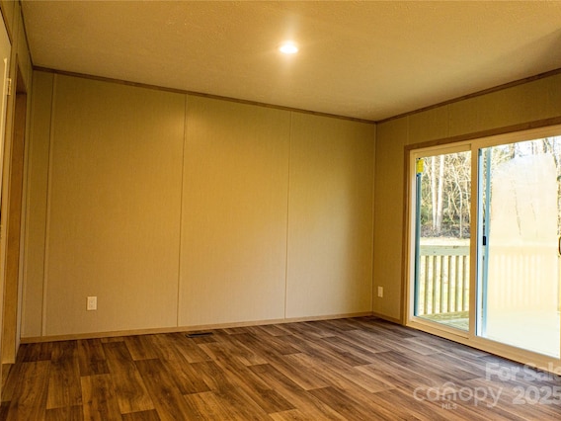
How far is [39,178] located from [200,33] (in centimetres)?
200

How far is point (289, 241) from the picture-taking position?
15.7 feet

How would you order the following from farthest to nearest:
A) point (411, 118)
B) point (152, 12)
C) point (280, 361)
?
point (411, 118) > point (280, 361) > point (152, 12)

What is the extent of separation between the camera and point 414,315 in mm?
4784

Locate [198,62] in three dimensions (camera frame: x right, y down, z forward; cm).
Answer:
(-69, -123, 347)

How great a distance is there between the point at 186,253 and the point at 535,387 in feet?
10.3

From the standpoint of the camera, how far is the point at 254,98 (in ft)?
14.7

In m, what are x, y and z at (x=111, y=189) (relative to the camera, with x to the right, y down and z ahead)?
(-1.61, -0.20, 3.93)

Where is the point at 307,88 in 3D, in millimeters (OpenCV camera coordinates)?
(266, -1200, 4120)

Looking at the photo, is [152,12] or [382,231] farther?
[382,231]

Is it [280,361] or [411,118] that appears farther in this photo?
[411,118]

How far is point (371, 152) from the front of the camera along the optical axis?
539 centimetres

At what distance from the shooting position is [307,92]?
4.25m

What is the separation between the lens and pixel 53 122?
373 centimetres

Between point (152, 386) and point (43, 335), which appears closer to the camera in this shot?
point (152, 386)

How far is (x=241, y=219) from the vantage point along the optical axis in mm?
4519

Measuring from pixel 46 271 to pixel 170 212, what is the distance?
1.21 m

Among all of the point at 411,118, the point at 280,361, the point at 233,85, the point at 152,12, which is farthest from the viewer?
the point at 411,118

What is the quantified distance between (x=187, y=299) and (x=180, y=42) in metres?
2.46

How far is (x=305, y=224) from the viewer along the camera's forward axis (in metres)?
4.91

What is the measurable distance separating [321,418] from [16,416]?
173 centimetres

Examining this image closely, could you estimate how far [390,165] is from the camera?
5147 mm

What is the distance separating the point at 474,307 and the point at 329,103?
255cm
